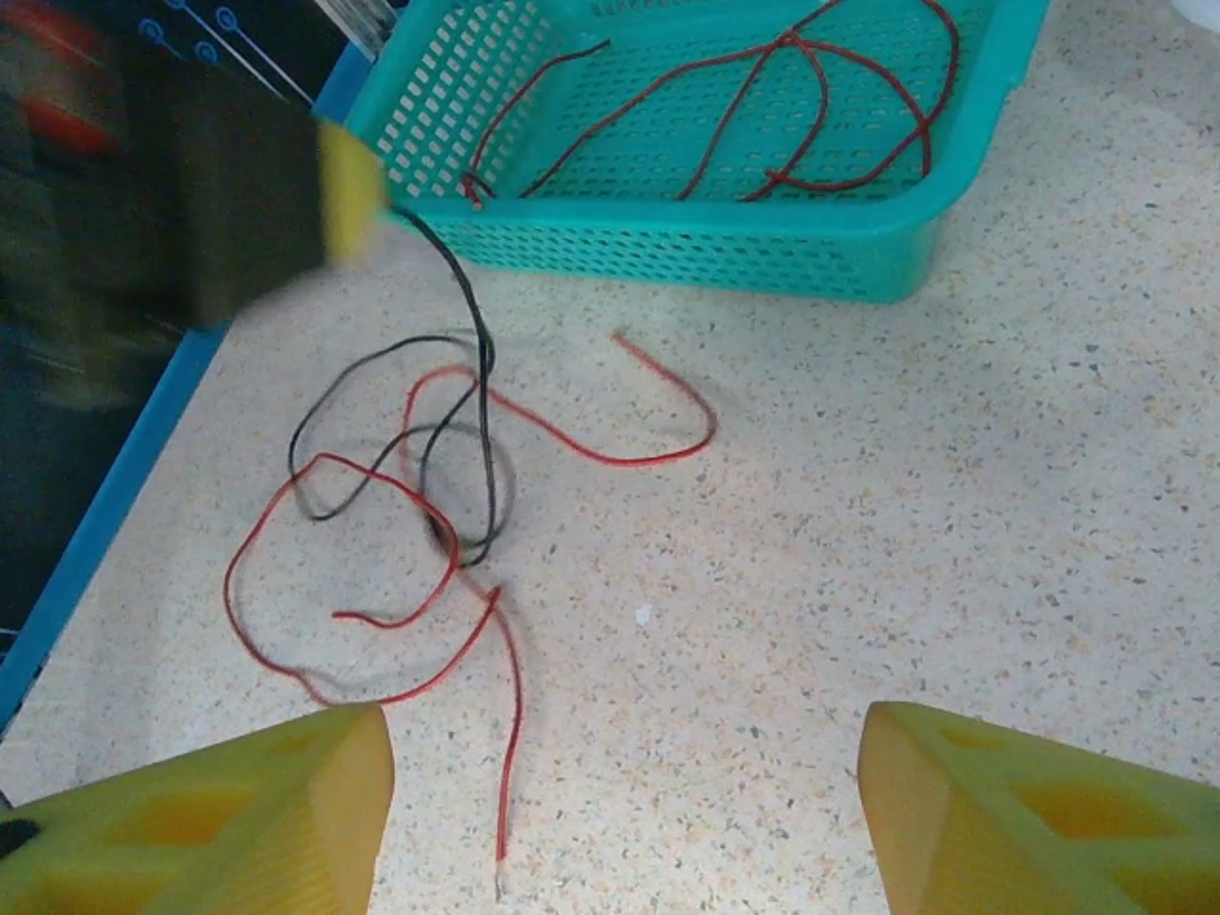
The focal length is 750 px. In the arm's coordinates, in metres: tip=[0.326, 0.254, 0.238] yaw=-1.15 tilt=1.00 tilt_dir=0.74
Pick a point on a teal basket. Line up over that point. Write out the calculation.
Teal basket: at (607, 218)
Going straight down, the gripper lands at: (894, 805)
Error right in the image ≈ -0.058 m
Error up in the image ≈ 0.213 m
Image right, in the arm's axes = (cos(yaw), sin(yaw)) = (cos(-1.15), sin(-1.15)) = (0.408, -0.913)
Image up, in the arm's axes = (-sin(yaw), cos(yaw)) = (0.913, 0.408)
Move = error right · image right + error up · image up = -0.058 · (0.408, -0.913) + 0.213 · (0.913, 0.408) = (0.171, 0.140) m
Goal = tip + move = (0.326, 0.254) + (0.171, 0.140) = (0.497, 0.394) m
Length of the move = √(0.171² + 0.140²) = 0.221 m
Lined up before the move (within 0.02 m)? 0.221 ≥ 0.02, so no
